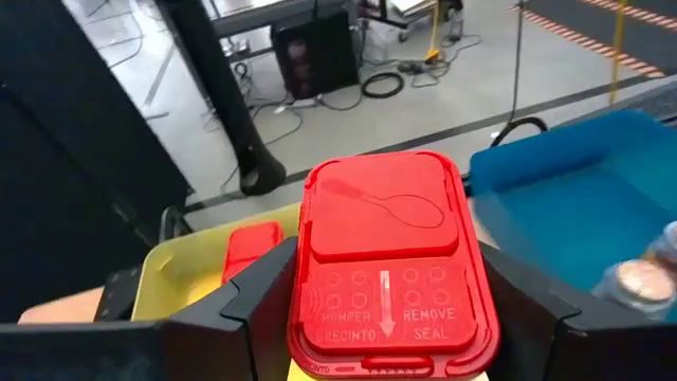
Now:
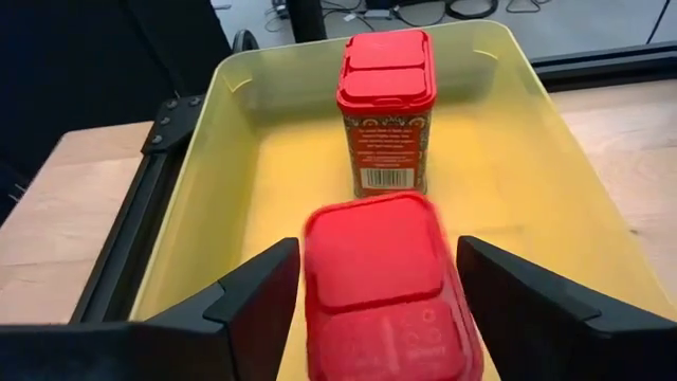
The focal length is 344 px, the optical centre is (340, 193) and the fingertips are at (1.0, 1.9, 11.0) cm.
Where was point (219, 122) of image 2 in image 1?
[152, 293]
